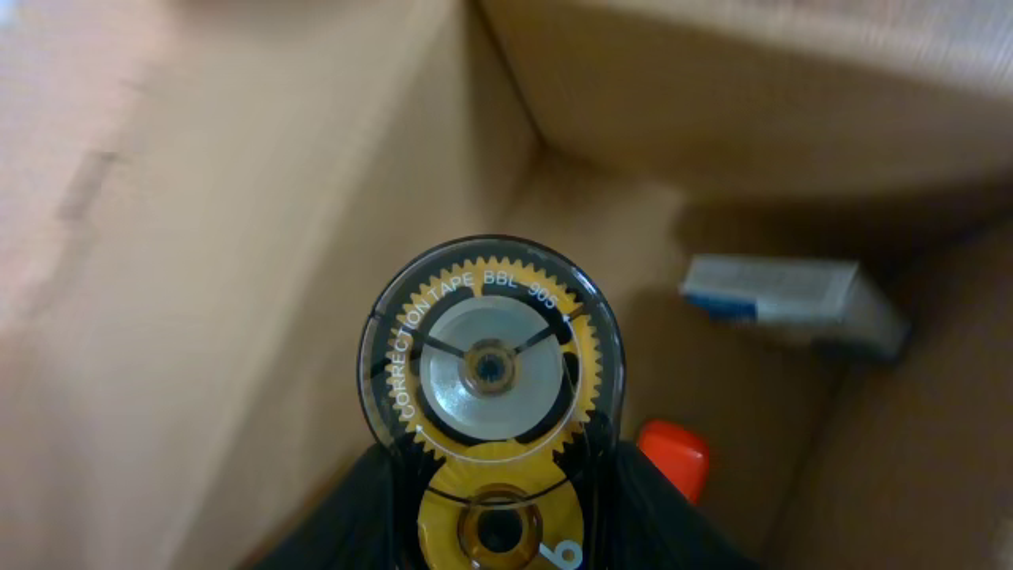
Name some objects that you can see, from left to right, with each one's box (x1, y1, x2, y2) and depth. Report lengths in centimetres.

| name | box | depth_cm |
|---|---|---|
| red plastic object | [638, 420, 709, 504] | 14.1 |
| small white box | [681, 255, 910, 361] | 12.6 |

